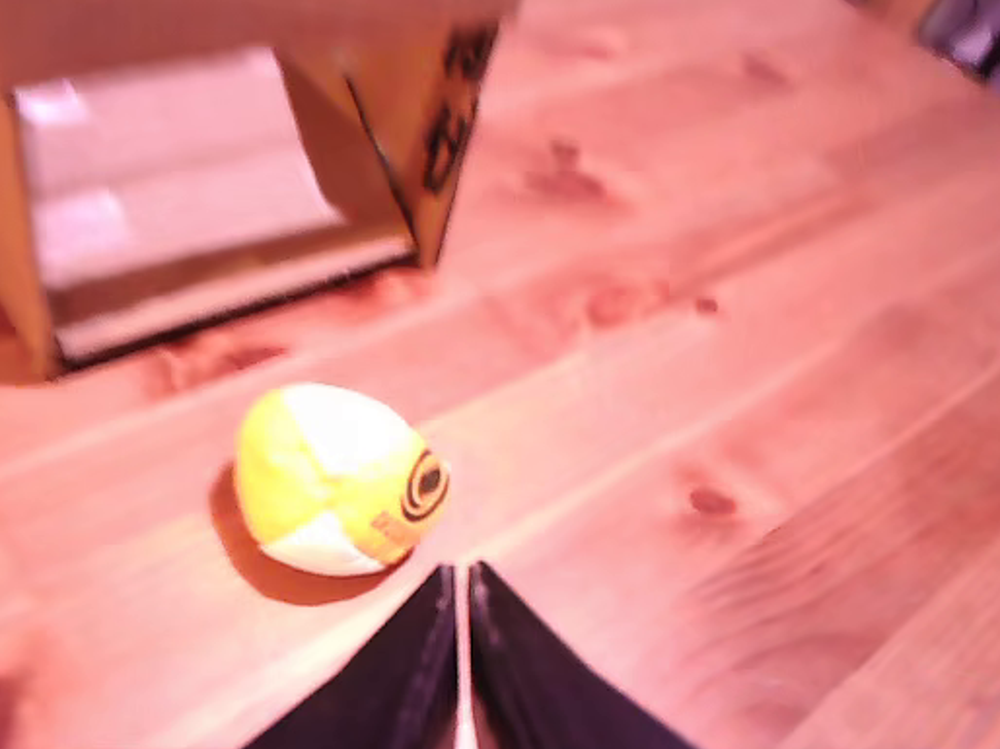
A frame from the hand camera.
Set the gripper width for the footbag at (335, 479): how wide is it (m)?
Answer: 0.056 metres.
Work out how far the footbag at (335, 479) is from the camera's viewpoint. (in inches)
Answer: 8.6 inches.
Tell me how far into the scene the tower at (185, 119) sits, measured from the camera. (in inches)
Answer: 12.1 inches.
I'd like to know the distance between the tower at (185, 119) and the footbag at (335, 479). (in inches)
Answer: 6.2 inches.
